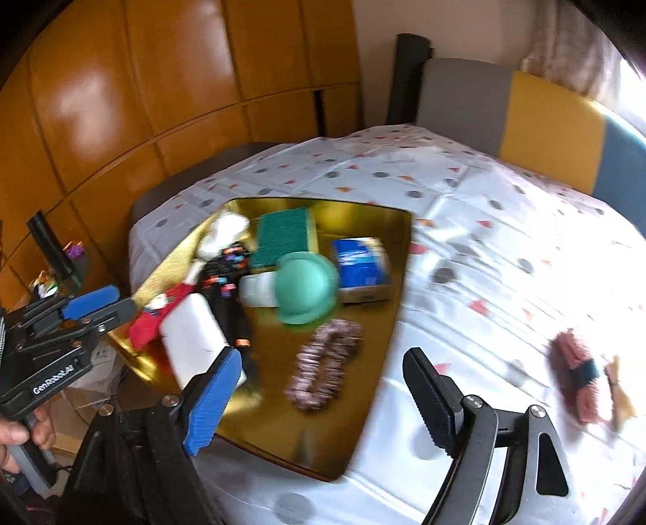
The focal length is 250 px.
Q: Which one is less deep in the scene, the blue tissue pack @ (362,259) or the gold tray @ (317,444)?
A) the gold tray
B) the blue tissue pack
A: A
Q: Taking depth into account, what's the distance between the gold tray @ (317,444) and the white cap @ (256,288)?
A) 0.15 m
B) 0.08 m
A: A
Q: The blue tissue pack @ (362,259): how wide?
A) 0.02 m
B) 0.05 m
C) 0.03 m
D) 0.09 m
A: B
